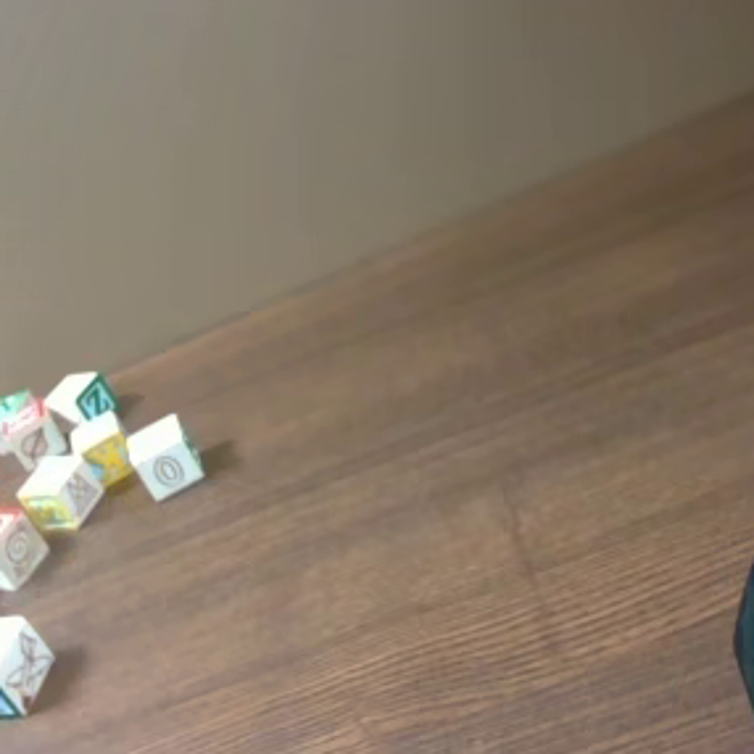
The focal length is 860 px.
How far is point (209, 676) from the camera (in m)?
0.34
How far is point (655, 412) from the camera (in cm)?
37.0
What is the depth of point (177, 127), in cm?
58.9
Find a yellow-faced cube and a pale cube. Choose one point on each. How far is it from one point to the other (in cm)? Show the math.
Yellow-faced cube: pixel (98, 438), depth ≈ 49.6 cm
Pale cube: pixel (3, 547), depth ≈ 44.8 cm
Gap in the image plane ≈ 6.1 cm
Depth gap = 49.6 - 44.8 = 4.8 cm
Distance = sqrt(gap in the image plane^2 + depth gap^2) = sqrt(6.1^2 + 4.8^2) = 7.8 cm
